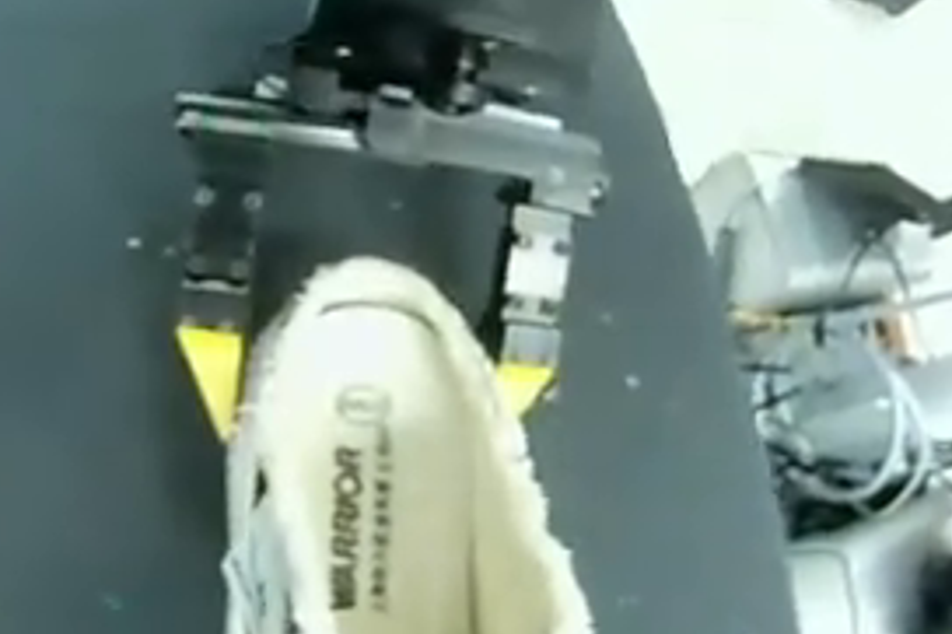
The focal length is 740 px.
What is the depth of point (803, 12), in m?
1.650
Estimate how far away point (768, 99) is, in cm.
148.8
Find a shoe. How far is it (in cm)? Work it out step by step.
Position in the image: (400, 506)
Edges: (229, 492), (540, 492)
Size in pixels = 540 - 229 = 311 px
True size ≈ 8.6 cm
Depth = focal length · true size / size in pixels = 740 · 8.6 / 311 = 20.5 cm
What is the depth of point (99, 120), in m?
0.263
